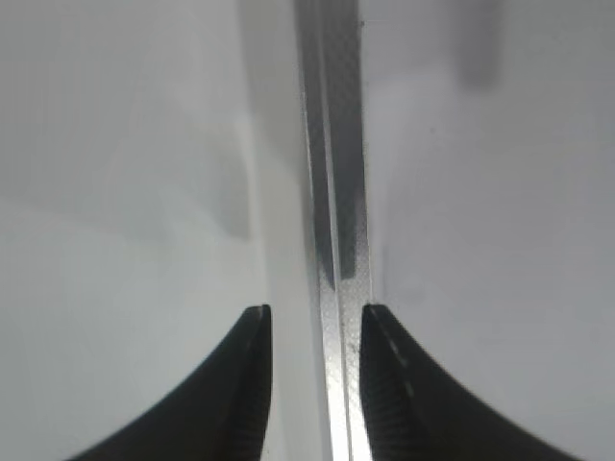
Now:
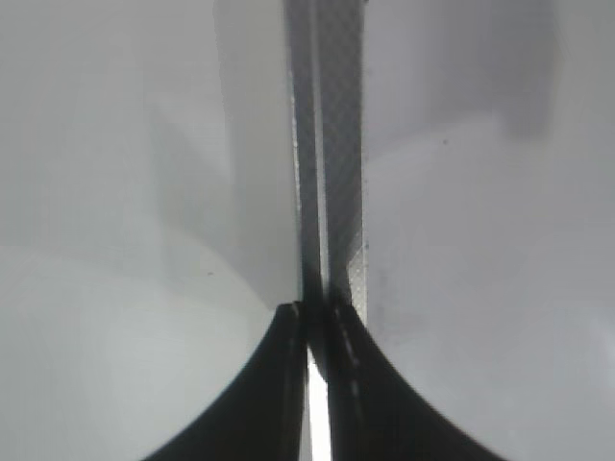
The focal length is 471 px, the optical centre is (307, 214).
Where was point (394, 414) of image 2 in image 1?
on the gripper
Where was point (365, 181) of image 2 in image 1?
[370, 193]
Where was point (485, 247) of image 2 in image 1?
[472, 247]
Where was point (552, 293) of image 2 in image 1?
[530, 287]
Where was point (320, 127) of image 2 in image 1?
[333, 150]
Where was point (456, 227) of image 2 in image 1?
[447, 230]
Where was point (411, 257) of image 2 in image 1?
[410, 257]
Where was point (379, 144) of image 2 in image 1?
[381, 163]
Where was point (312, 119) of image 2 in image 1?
[327, 143]
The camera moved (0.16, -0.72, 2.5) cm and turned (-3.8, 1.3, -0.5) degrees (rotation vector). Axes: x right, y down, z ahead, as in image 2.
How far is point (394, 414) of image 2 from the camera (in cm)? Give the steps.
Match in image 1: it moves with the camera, so can't triangulate
Depth ≈ 7.2 cm
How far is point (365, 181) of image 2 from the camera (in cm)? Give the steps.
Match in image 1: (370, 193)
Lens distortion: small
Without the rotation = (370, 193) rotated by (3.8, -1.3, 0.5) degrees = (360, 162)
Shift in y = 162 − 181 = -19 px
Pixels from centre = 162 − 214 = -52 px
Depth = (focal length × move down − pixels from centre × move ahead) ÷ shift = (471 × (-0.72) − (-52) × 2.5) ÷ (-19) = (-339.12 − (-130)) ÷ (-19) = -209.12 ÷ (-19) = 11.0 cm
